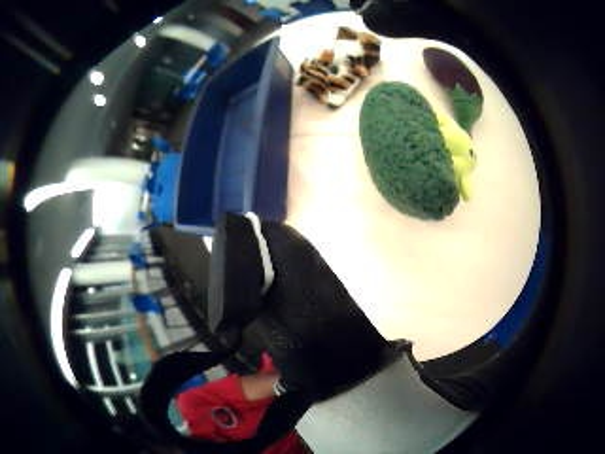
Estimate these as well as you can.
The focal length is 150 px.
Give me the range from the camera to pixel [288, 159]. (in mm) A rough figure will do.
215
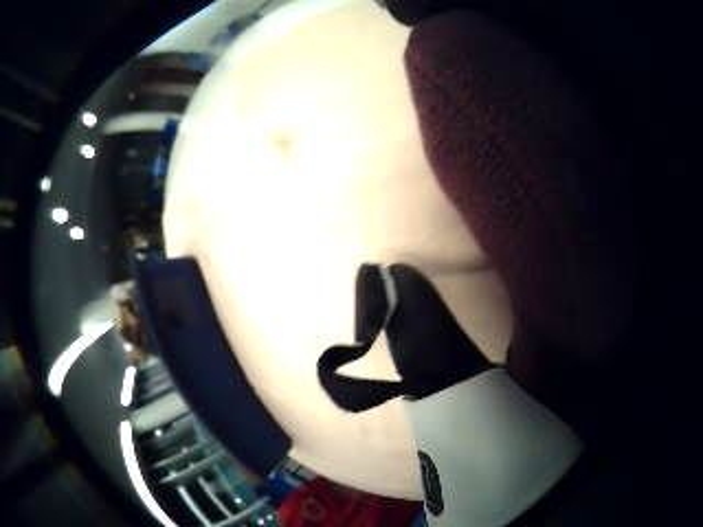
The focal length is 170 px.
Give me the range from the camera to pixel [209, 317]. (in mm) A rough figure will do.
221
